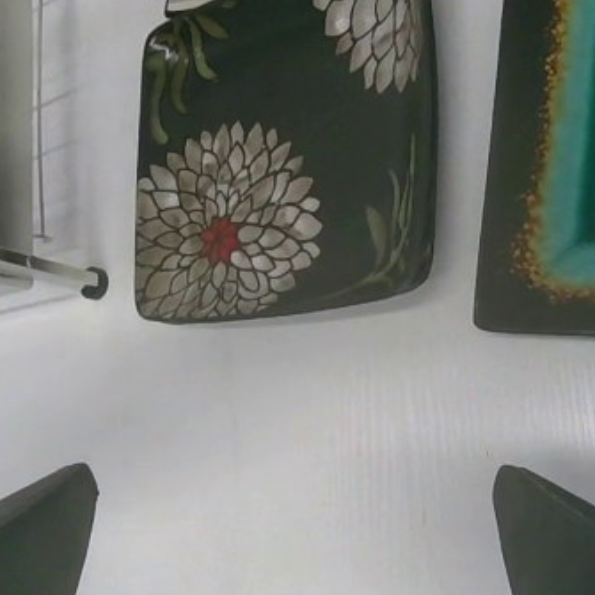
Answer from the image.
(1) Would you say the plate at (286, 130) is less than 0.64 meters from the gripper's fingertips?
Solution: Yep.
